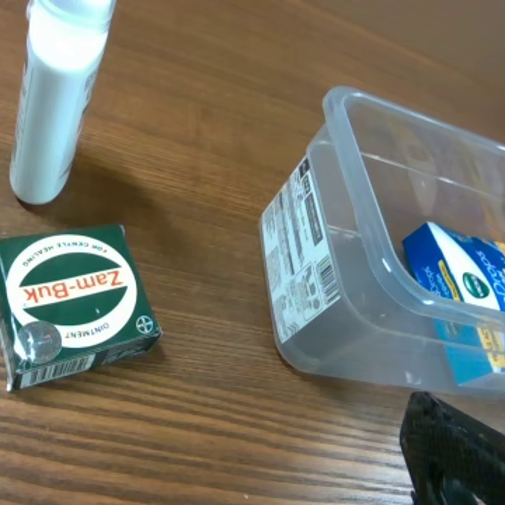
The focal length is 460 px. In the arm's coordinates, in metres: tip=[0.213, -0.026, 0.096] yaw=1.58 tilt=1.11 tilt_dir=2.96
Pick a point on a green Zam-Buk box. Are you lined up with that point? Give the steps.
Green Zam-Buk box: pixel (75, 314)
Going straight down, the gripper lands at: (82, 490)
Offset right in the picture ≈ -0.016 m
Offset up in the picture ≈ 0.061 m
Picture right, in the arm's axes = (cos(yaw), sin(yaw)) = (cos(1.58), sin(1.58)) = (-0.009, 1.000)
Picture up, in the arm's axes = (-sin(yaw), cos(yaw)) = (-1.000, -0.009)
Move = offset right * picture right + offset up * picture up = -0.016 * (-0.009, 1.000) + 0.061 * (-1.000, -0.009) = (-0.061, -0.017) m
Target = tip + move = (0.213, -0.026) + (-0.061, -0.017) = (0.152, -0.043) m
Length of the move = sqrt((-0.061)^2 + (-0.017)^2) = 0.063 m
Lined up (within 0.02 m)? 0.063 >= 0.02, so no
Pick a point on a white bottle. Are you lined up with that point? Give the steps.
White bottle: pixel (68, 21)
Going straight down, the gripper lands at: (82, 490)
Offset right in the picture ≈ -0.046 m
Offset up in the picture ≈ 0.148 m
Picture right, in the arm's axes = (cos(yaw), sin(yaw)) = (cos(1.58), sin(1.58)) = (-0.009, 1.000)
Picture up, in the arm's axes = (-sin(yaw), cos(yaw)) = (-1.000, -0.009)
Move = offset right * picture right + offset up * picture up = -0.046 * (-0.009, 1.000) + 0.148 * (-1.000, -0.009) = (-0.148, -0.047) m
Target = tip + move = (0.213, -0.026) + (-0.148, -0.047) = (0.065, -0.073) m
Length of the move = sqrt((-0.148)^2 + (-0.047)^2) = 0.155 m
Lined up (within 0.02 m)? 0.155 >= 0.02, so no
